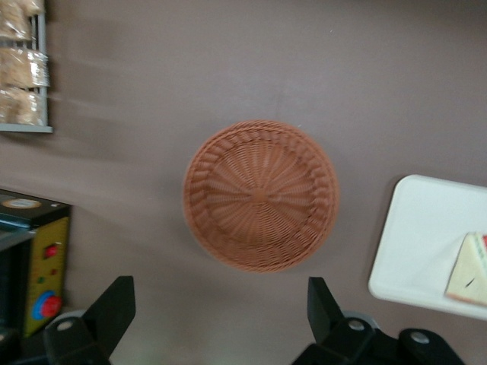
How far should you strafe to line up with the empty basket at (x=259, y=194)? Answer in meters.

0.043 to the right

How far should the end effector advance along its axis to be level with the empty basket? Answer in meters.

0.436

